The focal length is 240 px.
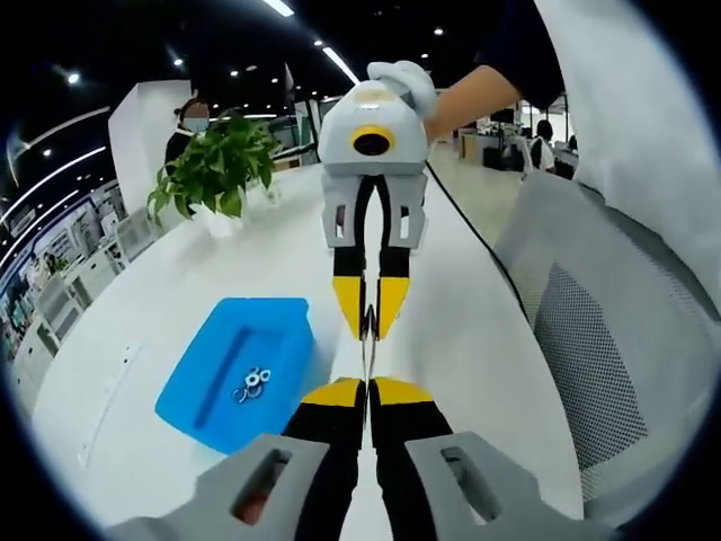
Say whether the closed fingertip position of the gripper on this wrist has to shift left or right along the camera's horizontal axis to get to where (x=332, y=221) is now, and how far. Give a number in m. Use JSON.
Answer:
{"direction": "left", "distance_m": 0.028}

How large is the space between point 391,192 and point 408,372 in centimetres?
16.1

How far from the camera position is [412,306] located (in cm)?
28.4

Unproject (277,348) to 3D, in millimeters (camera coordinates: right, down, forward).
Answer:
(-99, 87, 247)

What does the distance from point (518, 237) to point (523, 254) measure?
0.03m

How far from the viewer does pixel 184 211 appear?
494 millimetres

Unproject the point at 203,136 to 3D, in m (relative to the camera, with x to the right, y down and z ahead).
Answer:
(-0.431, -0.358, 0.448)

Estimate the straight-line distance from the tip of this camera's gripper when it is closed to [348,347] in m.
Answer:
0.13

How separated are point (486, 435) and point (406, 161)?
0.723ft

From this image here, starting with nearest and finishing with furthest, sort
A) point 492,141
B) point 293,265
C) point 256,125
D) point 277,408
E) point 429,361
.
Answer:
point 277,408 → point 429,361 → point 293,265 → point 256,125 → point 492,141

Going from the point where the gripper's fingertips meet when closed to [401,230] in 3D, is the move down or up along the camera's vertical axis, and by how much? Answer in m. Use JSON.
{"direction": "up", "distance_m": 0.089}

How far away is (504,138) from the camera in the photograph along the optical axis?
13.565 feet

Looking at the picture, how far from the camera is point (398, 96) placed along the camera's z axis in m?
0.12

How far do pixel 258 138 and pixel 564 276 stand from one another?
68.3cm

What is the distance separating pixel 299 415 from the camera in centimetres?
7.0

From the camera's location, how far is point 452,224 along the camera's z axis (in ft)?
1.50

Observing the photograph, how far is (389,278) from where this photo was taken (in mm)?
164

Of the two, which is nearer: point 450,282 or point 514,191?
point 450,282

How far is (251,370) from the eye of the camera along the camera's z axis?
22.0 cm

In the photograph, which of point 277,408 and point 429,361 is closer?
point 277,408

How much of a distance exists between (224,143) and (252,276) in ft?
1.08

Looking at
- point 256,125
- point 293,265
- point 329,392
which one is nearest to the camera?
point 329,392

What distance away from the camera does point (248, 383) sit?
19.9 centimetres

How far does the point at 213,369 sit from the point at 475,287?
0.34 metres

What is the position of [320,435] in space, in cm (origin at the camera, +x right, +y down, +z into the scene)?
(-1.4, 5.1, 6.0)

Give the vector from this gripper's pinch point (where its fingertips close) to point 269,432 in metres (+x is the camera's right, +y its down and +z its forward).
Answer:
(-0.075, 0.062, 0.023)

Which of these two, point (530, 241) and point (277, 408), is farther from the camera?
point (530, 241)
